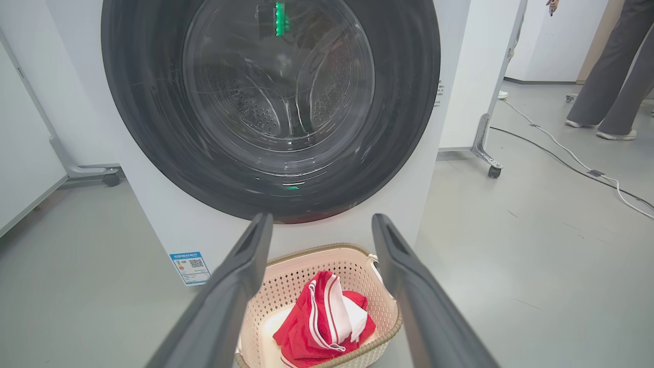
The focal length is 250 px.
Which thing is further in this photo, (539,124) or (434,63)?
(539,124)

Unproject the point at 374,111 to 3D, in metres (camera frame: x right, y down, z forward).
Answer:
(0.078, -0.113, 0.414)

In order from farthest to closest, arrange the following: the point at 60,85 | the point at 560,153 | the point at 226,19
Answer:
1. the point at 560,153
2. the point at 60,85
3. the point at 226,19

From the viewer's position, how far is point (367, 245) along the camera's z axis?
1.938ft

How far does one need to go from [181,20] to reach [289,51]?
0.150 metres

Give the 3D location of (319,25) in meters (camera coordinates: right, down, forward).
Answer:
(-0.011, -0.227, 0.366)

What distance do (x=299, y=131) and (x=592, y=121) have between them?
2.300 metres

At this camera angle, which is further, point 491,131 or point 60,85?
point 491,131

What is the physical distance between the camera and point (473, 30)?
34.27 inches

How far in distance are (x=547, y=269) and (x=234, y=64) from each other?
870mm

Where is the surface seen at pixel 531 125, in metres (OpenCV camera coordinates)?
(1.314, -0.349, 1.585)

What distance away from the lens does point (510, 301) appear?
565 mm

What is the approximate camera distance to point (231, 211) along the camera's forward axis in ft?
1.469

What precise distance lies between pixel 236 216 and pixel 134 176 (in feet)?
0.608

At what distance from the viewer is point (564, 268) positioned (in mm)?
642

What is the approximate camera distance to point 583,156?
121.7 centimetres

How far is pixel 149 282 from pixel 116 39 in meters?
0.577

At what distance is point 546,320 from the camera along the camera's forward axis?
0.522m

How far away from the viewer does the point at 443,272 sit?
0.637 m

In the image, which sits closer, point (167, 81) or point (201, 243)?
point (167, 81)

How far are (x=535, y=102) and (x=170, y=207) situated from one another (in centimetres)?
269.2

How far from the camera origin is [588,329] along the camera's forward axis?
49.9 centimetres

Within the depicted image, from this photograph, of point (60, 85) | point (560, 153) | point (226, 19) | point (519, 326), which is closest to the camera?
point (226, 19)
